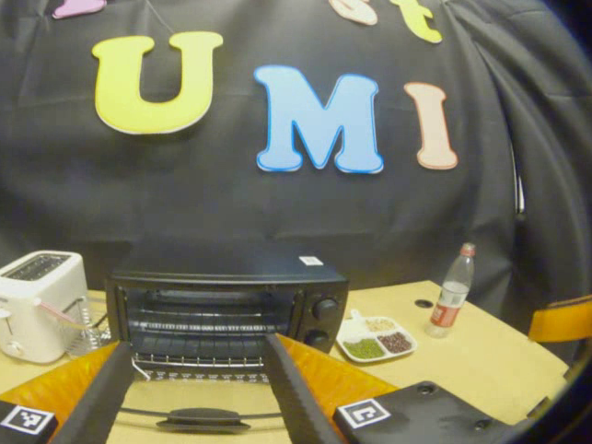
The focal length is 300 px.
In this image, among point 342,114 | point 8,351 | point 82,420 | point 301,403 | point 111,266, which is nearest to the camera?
point 82,420

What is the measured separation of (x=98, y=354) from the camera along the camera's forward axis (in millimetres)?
103

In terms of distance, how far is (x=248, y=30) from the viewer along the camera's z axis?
0.648 metres

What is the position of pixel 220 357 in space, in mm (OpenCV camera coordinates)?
(-107, 260, 435)

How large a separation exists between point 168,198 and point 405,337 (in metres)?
0.659

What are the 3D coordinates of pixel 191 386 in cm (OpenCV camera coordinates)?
(-14.1, 30.4, 38.5)

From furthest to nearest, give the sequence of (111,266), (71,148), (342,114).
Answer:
1. (342,114)
2. (111,266)
3. (71,148)

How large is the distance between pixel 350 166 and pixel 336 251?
0.863 ft

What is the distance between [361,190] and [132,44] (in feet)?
2.488

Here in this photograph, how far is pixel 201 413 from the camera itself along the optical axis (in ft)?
0.978

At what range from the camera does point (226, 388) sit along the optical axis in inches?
15.68

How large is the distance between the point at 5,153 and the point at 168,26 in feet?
1.977

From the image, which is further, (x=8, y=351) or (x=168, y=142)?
(x=168, y=142)

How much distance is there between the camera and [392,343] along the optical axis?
0.547 meters

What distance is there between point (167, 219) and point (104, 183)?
7.38 inches

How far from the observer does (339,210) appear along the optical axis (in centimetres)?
79.6

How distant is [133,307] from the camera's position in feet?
1.373

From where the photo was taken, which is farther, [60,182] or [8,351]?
[60,182]

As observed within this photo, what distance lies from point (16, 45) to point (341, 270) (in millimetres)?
1229

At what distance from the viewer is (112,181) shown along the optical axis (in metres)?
0.593

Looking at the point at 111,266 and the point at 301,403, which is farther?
the point at 111,266

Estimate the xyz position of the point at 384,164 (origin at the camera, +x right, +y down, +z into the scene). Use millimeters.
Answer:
(266, -179, 819)

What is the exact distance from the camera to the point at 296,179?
2.442 ft
